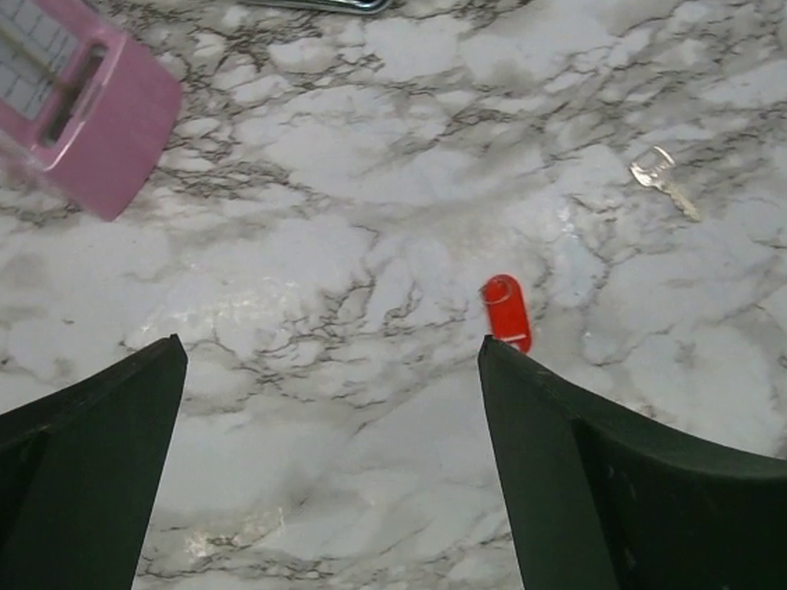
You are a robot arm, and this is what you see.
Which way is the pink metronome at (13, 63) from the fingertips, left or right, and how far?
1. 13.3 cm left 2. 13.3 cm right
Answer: 1
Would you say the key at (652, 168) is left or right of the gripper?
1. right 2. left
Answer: 1
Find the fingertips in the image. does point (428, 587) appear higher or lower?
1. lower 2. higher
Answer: 1
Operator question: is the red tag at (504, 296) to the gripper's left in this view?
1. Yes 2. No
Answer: 2
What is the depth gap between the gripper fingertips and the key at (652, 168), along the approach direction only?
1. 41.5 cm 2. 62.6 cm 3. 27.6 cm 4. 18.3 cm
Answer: 4
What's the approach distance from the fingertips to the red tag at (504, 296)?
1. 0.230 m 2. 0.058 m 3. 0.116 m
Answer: 3
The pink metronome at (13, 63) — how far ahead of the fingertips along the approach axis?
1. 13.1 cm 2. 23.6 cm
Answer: 1
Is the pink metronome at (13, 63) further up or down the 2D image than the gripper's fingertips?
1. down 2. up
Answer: 2
